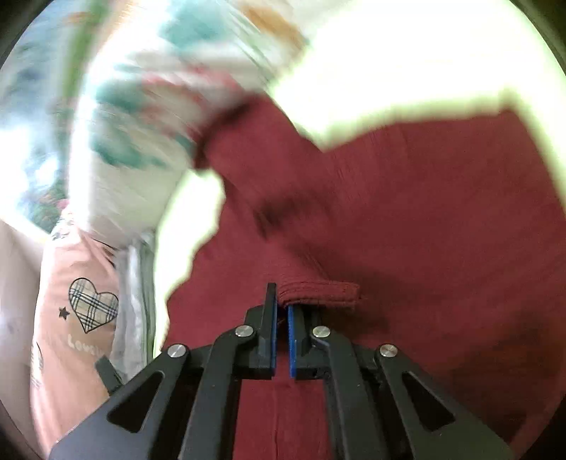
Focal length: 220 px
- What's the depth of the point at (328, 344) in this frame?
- 70 mm
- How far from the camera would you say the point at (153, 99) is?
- 304 mm
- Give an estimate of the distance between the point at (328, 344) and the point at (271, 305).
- 36 mm
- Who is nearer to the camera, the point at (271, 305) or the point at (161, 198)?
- the point at (271, 305)
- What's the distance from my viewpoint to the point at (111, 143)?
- 345 mm
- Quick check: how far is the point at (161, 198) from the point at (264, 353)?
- 538 mm
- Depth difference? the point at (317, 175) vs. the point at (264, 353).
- 115 mm
